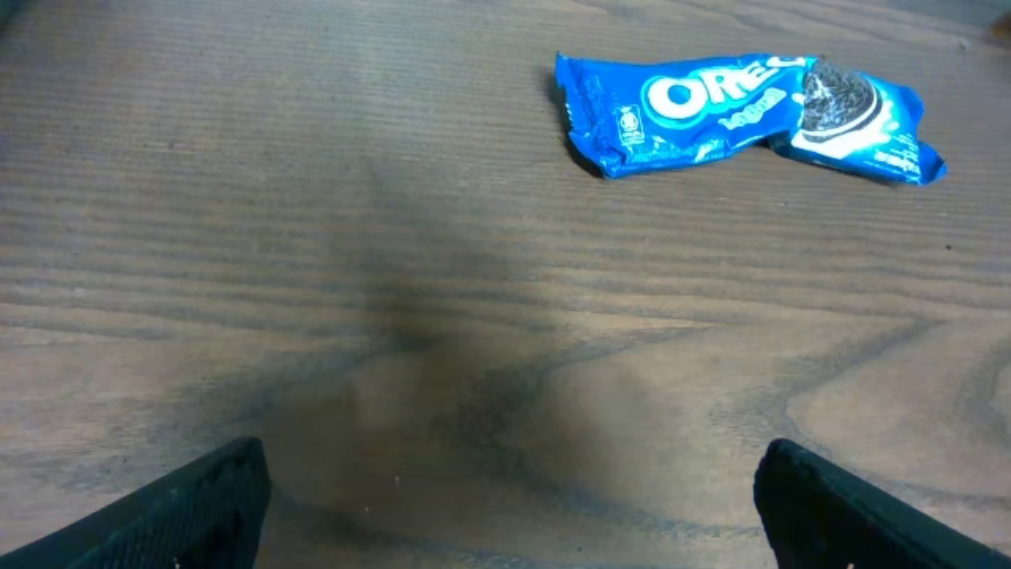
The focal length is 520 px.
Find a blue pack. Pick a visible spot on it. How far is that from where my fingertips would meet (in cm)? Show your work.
Where the fingertips would meet: at (503, 467), depth ≈ 9.5 cm
Blue pack: at (661, 116), depth ≈ 21.6 cm
Forward = object depth - fingertip depth = 21.6 - 9.5 = 12.1 cm
Right of the fingertips ≈ 6.5 cm
Down from the fingertips ≈ -10.5 cm
Distance = √(forward² + right² + down²) = √(12.1² + 6.5² + (-10.5)²) = 17.3 cm
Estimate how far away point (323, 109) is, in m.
0.216
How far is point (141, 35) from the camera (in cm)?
21.6
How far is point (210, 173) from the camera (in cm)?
19.5
